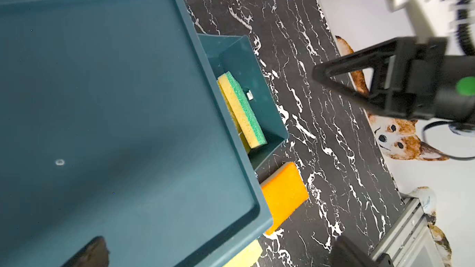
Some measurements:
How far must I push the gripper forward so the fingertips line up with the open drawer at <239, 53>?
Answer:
roughly 345mm
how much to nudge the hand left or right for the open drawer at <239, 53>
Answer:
right 30mm
